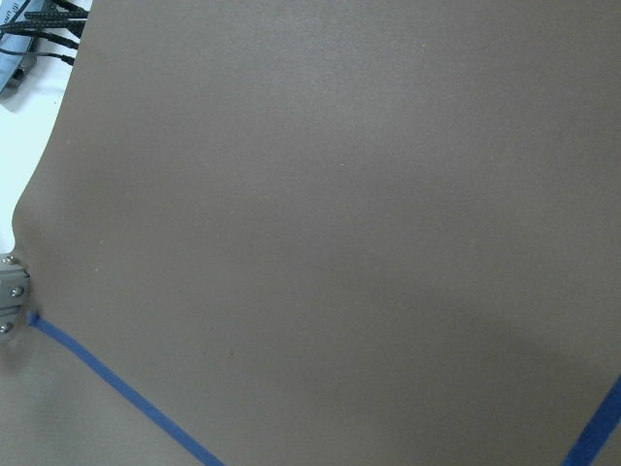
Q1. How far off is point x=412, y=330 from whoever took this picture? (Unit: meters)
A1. 0.243 m.

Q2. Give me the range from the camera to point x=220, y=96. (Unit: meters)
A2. 0.288 m.

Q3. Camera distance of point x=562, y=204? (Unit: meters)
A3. 0.213 m.

